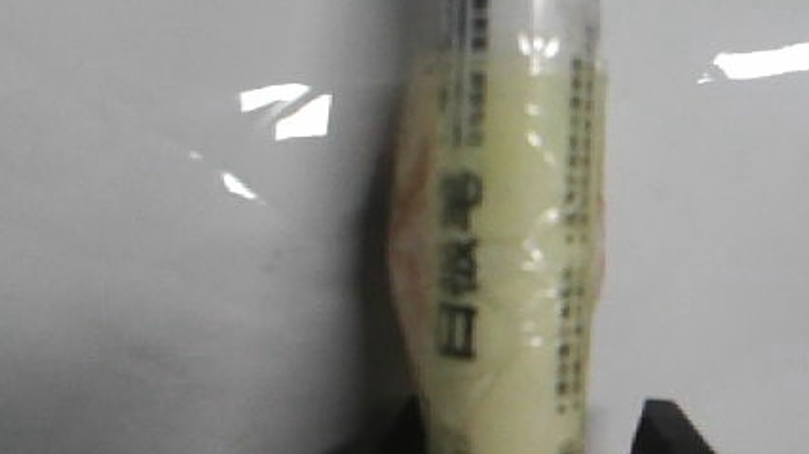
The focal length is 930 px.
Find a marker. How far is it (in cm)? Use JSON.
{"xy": [498, 152], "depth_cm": 7.8}
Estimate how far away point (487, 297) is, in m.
0.079
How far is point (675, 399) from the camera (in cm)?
12.5
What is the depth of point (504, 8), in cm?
7.7
